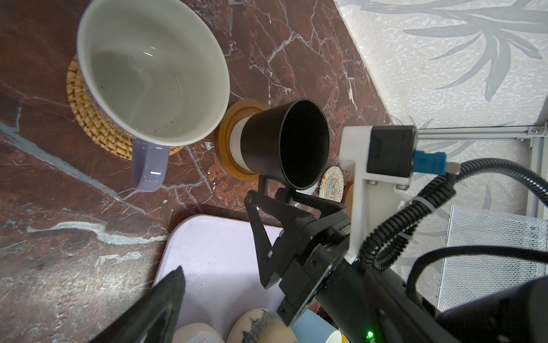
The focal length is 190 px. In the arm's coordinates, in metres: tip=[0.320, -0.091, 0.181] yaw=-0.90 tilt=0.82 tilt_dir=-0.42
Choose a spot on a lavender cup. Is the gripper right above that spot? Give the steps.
Lavender cup: pixel (151, 75)
Spot straight below the gripper: (164, 205)
Offset right in the picture ≈ -0.007 m
Offset up in the picture ≈ 0.125 m
Picture right, in the arm's axes = (cos(yaw), sin(yaw)) = (cos(-0.90), sin(-0.90)) = (0.622, -0.783)
Picture up, in the arm's axes = (-sin(yaw), cos(yaw)) = (0.783, 0.622)
Move = offset right * picture right + offset up * picture up = -0.007 * (0.622, -0.783) + 0.125 * (0.783, 0.622) = (0.094, 0.083) m
Target = tip + move = (0.320, -0.091) + (0.094, 0.083) = (0.414, -0.008) m
Length of the move = sqrt(0.094^2 + 0.083^2) = 0.125 m
Lined up (within 0.02 m)? 0.125 >= 0.02, so no
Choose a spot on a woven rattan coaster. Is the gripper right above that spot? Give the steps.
Woven rattan coaster: pixel (89, 119)
Spot straight below the gripper: (164, 205)
Offset right in the picture ≈ -0.054 m
Offset up in the picture ≈ 0.083 m
Picture right, in the arm's axes = (cos(yaw), sin(yaw)) = (cos(-0.90), sin(-0.90)) = (0.622, -0.783)
Picture up, in the arm's axes = (-sin(yaw), cos(yaw)) = (0.783, 0.622)
Move = offset right * picture right + offset up * picture up = -0.054 * (0.622, -0.783) + 0.083 * (0.783, 0.622) = (0.031, 0.094) m
Target = tip + move = (0.320, -0.091) + (0.031, 0.094) = (0.351, 0.003) m
Length of the move = sqrt(0.031^2 + 0.094^2) = 0.099 m
Lined up (within 0.02 m)? 0.099 >= 0.02, so no
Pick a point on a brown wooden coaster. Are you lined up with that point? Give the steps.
Brown wooden coaster: pixel (229, 155)
Spot straight below the gripper: (164, 205)
Offset right in the picture ≈ 0.076 m
Offset up in the picture ≈ 0.051 m
Picture right, in the arm's axes = (cos(yaw), sin(yaw)) = (cos(-0.90), sin(-0.90)) = (0.622, -0.783)
Picture up, in the arm's axes = (-sin(yaw), cos(yaw)) = (0.783, 0.622)
Move = offset right * picture right + offset up * picture up = 0.076 * (0.622, -0.783) + 0.051 * (0.783, 0.622) = (0.087, -0.028) m
Target = tip + move = (0.320, -0.091) + (0.087, -0.028) = (0.407, -0.119) m
Length of the move = sqrt(0.087^2 + (-0.028)^2) = 0.091 m
Lined up (within 0.02 m)? 0.091 >= 0.02, so no
